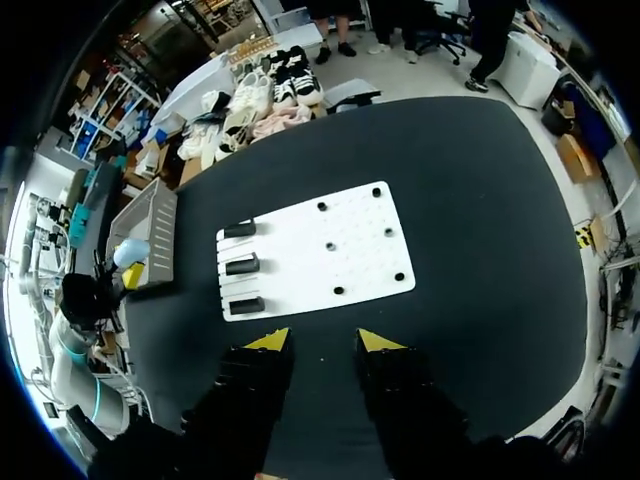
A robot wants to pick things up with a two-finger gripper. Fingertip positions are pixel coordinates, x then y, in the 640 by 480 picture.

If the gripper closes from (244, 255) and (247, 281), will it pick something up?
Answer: Yes

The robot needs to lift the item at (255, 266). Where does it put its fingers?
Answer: [[248, 254], [251, 280]]

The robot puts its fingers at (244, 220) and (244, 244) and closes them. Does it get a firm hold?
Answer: Yes

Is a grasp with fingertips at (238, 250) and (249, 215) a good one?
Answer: Yes

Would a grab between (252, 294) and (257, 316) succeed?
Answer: Yes

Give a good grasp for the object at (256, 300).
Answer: [[248, 292], [253, 319]]

